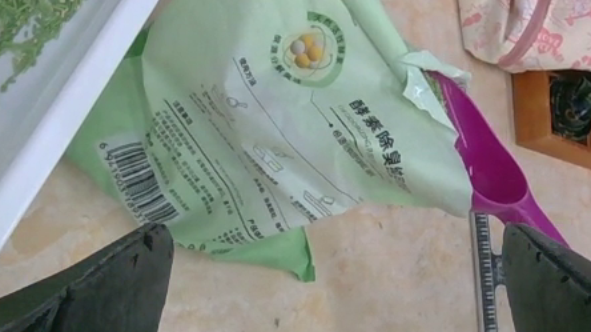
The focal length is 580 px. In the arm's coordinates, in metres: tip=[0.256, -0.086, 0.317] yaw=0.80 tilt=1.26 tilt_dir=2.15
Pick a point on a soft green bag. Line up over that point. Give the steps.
Soft green bag: at (265, 123)
Spot straight below the gripper: (78, 309)
Offset right in the picture ≈ 0.064 m
Offset up in the picture ≈ 0.104 m
Picture right, in the arm's axes = (cos(yaw), sin(yaw)) = (cos(0.80), sin(0.80)) = (0.697, 0.717)
Picture up, in the arm's axes = (-sin(yaw), cos(yaw)) = (-0.717, 0.697)
Move = offset right · picture right + offset up · picture up = 0.064 · (0.697, 0.717) + 0.104 · (-0.717, 0.697) = (-0.030, 0.118) m
Target = tip + move = (0.256, -0.086) + (-0.030, 0.118) = (0.226, 0.032) m
Distance to move = √((-0.030)² + 0.118²) = 0.122 m
Lined up before the move (within 0.02 m)? 0.122 ≥ 0.02, so no
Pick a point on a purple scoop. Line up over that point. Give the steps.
Purple scoop: at (501, 199)
Spot straight below the gripper: (78, 309)
Offset right in the picture ≈ 0.226 m
Offset up in the picture ≈ 0.073 m
Picture right, in the arm's axes = (cos(yaw), sin(yaw)) = (cos(0.80), sin(0.80)) = (0.697, 0.717)
Picture up, in the arm's axes = (-sin(yaw), cos(yaw)) = (-0.717, 0.697)
Move = offset right · picture right + offset up · picture up = 0.226 · (0.697, 0.717) + 0.073 · (-0.717, 0.697) = (0.105, 0.213) m
Target = tip + move = (0.256, -0.086) + (0.105, 0.213) = (0.361, 0.127) m
Distance to move = √(0.105² + 0.213²) = 0.237 m
Lined up before the move (within 0.02 m)? 0.237 ≥ 0.02, so no
